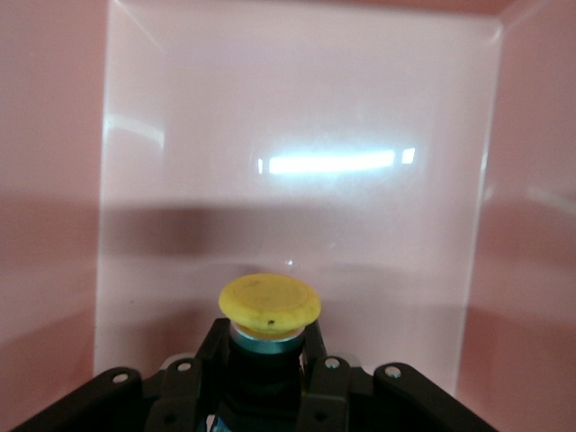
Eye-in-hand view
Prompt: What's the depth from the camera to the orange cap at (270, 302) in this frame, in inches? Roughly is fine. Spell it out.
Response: five inches

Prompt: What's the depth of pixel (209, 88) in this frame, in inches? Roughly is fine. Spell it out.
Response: seven inches

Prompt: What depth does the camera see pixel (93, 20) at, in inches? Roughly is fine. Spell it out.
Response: seven inches

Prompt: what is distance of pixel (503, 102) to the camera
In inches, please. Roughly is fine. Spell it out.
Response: seven inches

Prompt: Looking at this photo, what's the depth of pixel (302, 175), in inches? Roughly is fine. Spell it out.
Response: eight inches

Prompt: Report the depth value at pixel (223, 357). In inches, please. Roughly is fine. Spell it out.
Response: five inches

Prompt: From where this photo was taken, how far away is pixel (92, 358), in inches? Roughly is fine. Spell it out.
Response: eight inches

